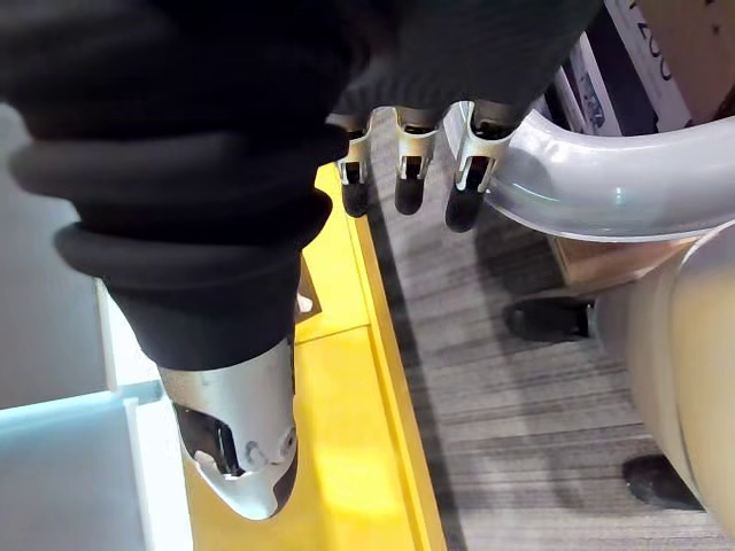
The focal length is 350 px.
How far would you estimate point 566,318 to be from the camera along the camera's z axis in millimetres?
524

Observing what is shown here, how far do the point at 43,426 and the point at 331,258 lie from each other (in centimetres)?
79.6

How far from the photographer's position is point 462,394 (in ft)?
2.020

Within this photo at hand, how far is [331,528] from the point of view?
0.474 m

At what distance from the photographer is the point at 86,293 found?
0.913 meters

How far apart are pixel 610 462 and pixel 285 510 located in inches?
18.92

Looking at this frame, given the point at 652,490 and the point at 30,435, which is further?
the point at 30,435

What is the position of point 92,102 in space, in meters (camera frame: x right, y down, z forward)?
(-0.029, -0.020, 0.038)

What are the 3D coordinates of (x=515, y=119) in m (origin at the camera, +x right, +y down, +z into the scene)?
(0.050, -0.054, 0.111)

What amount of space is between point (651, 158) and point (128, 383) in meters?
1.127

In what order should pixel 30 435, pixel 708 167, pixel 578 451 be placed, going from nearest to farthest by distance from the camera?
1. pixel 708 167
2. pixel 578 451
3. pixel 30 435

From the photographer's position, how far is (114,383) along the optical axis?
90.7 centimetres

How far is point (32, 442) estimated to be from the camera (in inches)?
29.20

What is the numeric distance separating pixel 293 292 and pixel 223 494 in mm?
38

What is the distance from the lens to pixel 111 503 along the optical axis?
834mm

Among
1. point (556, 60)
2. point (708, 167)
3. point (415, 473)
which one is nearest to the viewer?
point (556, 60)

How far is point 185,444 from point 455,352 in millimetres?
608

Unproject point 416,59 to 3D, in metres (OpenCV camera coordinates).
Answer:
(0.011, -0.043, 0.065)

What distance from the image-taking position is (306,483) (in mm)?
497

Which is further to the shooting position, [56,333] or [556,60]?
[56,333]

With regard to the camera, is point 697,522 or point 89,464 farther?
point 89,464

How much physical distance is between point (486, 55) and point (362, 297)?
16.23 inches

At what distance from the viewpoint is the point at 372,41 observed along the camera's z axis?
0.056 meters
